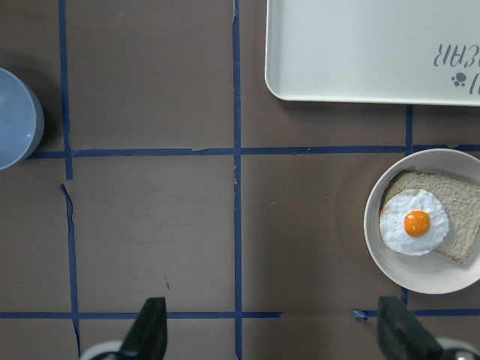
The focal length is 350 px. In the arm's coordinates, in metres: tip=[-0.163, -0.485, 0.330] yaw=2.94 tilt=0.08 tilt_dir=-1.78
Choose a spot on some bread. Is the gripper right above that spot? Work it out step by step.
Bread: pixel (459, 196)
Where the gripper would land: (252, 214)
Offset right in the picture ≈ 0.284 m
Offset up in the picture ≈ 0.022 m
Picture right, in the arm's axes = (cos(yaw), sin(yaw)) = (cos(2.94), sin(2.94)) = (-0.980, 0.200)
Picture up, in the arm's axes = (-sin(yaw), cos(yaw)) = (-0.200, -0.980)
Move = offset right · picture right + offset up · picture up = 0.284 · (-0.980, 0.200) + 0.022 · (-0.200, -0.980) = (-0.283, 0.035) m
Goal = tip + move = (-0.163, -0.485) + (-0.283, 0.035) = (-0.446, -0.450) m
Distance to move = √((-0.283)² + 0.035²) = 0.285 m
Lined up (within 0.02 m)? 0.285 ≥ 0.02, so no
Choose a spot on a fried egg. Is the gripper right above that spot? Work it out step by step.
Fried egg: pixel (414, 219)
Where the gripper would land: (252, 214)
Offset right in the picture ≈ 0.216 m
Offset up in the picture ≈ -0.006 m
Picture right, in the arm's axes = (cos(yaw), sin(yaw)) = (cos(2.94), sin(2.94)) = (-0.980, 0.200)
Picture up, in the arm's axes = (-sin(yaw), cos(yaw)) = (-0.200, -0.980)
Move = offset right · picture right + offset up · picture up = 0.216 · (-0.980, 0.200) + (-0.006) · (-0.200, -0.980) = (-0.210, 0.049) m
Goal = tip + move = (-0.163, -0.485) + (-0.210, 0.049) = (-0.373, -0.436) m
Distance to move = √((-0.210)² + 0.049²) = 0.216 m
Lined up (within 0.02 m)? 0.216 ≥ 0.02, so no
